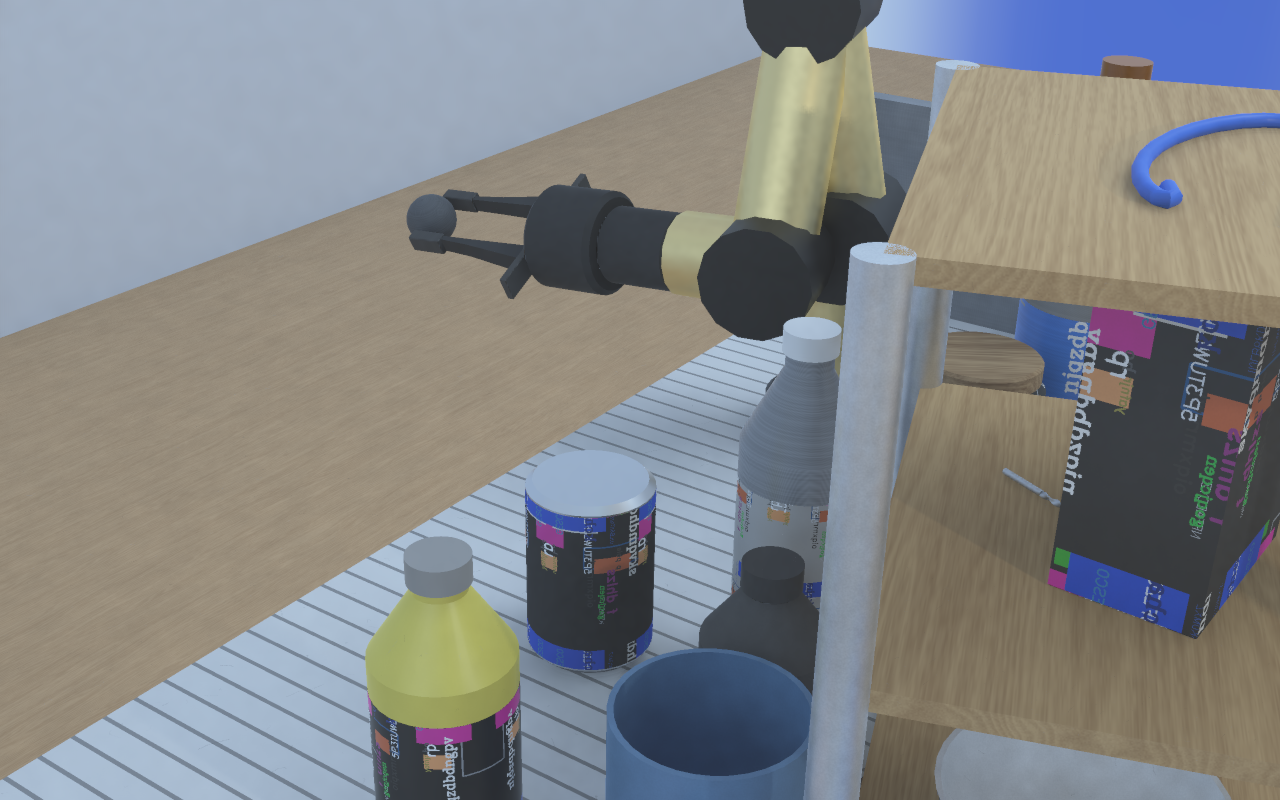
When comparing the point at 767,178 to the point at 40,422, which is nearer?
the point at 767,178

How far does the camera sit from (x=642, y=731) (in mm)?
681

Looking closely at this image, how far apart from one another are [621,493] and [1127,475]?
1.032ft

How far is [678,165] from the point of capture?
4106mm

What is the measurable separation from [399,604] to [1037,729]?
28.0cm

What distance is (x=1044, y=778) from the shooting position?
0.742 m

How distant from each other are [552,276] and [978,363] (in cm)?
33.4

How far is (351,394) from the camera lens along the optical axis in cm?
273.8

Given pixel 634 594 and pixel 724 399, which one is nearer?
pixel 634 594

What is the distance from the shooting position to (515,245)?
1103 millimetres

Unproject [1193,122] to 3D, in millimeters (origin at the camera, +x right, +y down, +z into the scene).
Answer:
(226, -113, 601)

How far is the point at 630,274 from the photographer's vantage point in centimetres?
105.2

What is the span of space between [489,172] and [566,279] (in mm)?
3006

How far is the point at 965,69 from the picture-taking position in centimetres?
70.6

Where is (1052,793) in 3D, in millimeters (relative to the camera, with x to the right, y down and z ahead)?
(207, 198, 738)

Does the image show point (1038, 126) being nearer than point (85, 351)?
Yes

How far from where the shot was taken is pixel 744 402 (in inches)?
46.13

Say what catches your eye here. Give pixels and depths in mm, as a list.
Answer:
- ball (432, 215): 1153 mm
- bottle (444, 686): 634 mm
